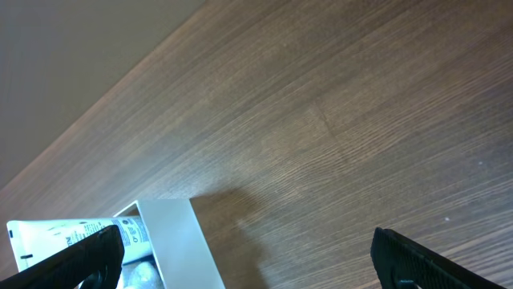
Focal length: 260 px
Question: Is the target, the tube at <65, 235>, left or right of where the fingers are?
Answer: From what I can see, left.

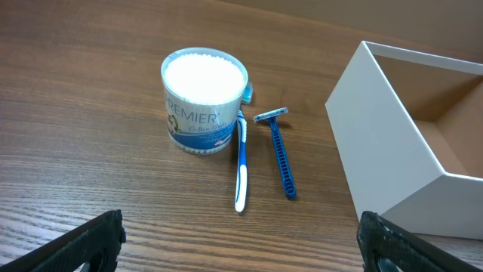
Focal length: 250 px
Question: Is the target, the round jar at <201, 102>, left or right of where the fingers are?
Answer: From what I can see, left.

